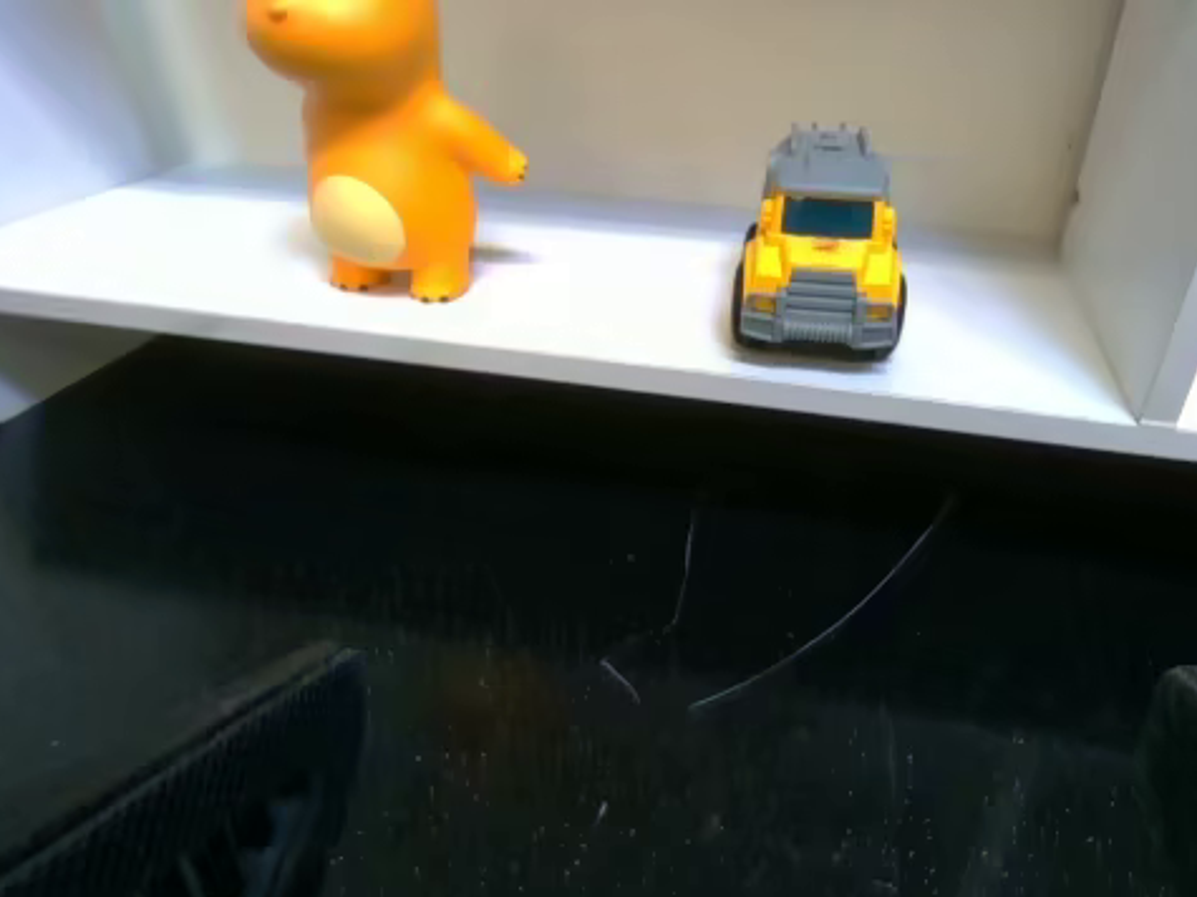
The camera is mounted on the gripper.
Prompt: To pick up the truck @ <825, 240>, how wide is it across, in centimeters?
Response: Best guess: 5.4cm.

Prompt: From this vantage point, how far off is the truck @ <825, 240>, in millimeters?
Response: That's 289mm.

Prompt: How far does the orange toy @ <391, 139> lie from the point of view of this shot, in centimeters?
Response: That's 30.8cm.

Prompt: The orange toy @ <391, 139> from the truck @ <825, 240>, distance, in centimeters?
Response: Roughly 16.8cm in a straight line.

